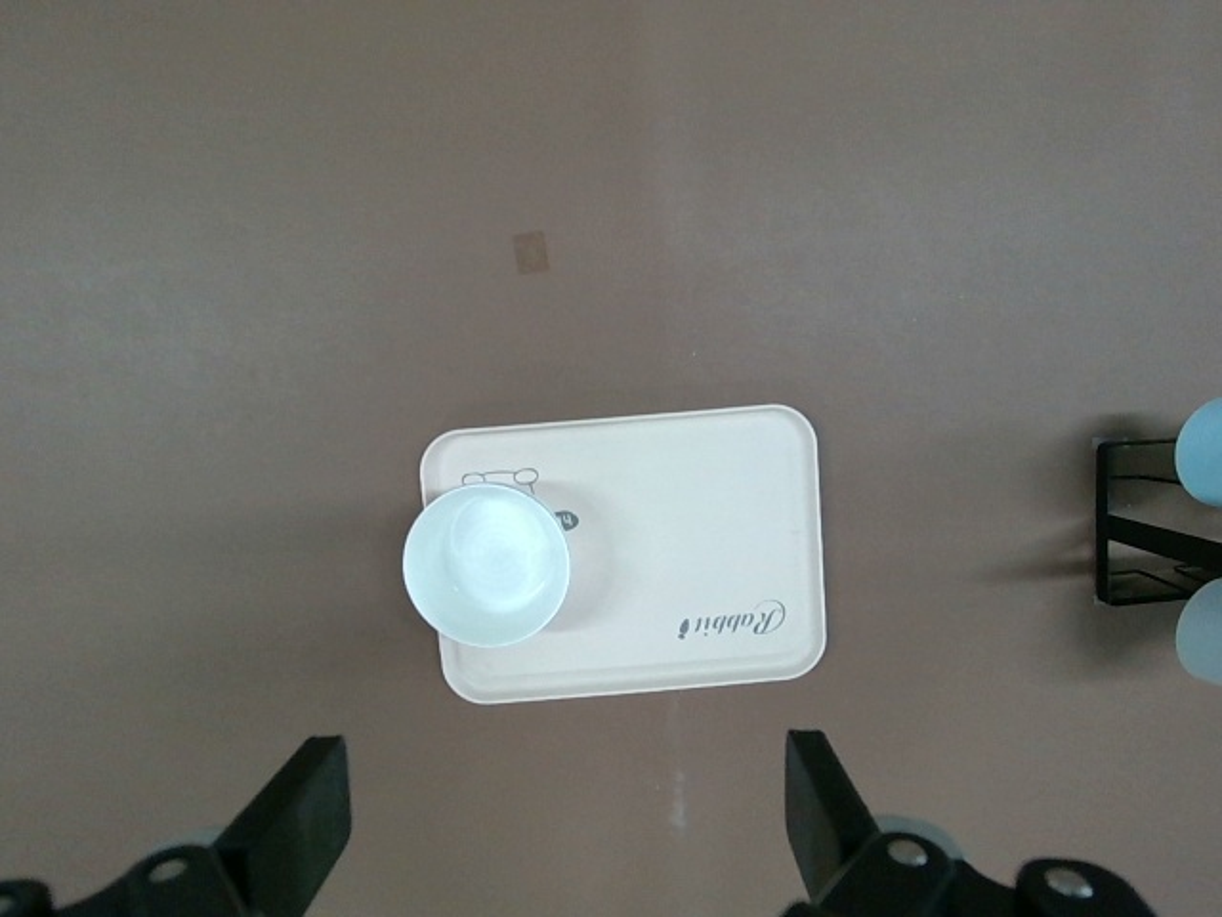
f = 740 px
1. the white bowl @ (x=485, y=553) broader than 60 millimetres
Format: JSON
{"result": true}
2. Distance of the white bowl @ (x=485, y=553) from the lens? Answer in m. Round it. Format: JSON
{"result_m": 0.57}
